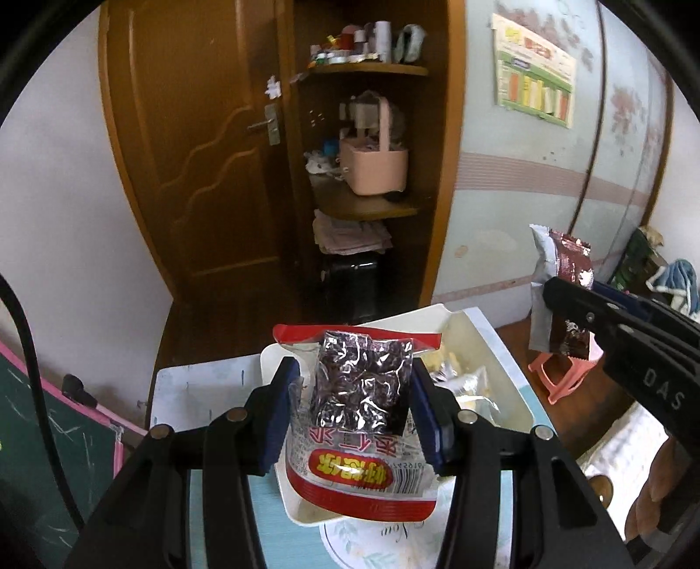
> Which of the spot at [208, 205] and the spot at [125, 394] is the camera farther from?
The spot at [208, 205]
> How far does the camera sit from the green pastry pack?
Not in this picture
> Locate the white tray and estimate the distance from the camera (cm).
[499, 387], 32.2 centimeters
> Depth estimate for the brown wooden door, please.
93.5 centimeters
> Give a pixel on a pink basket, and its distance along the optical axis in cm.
[374, 162], 72.5 centimeters
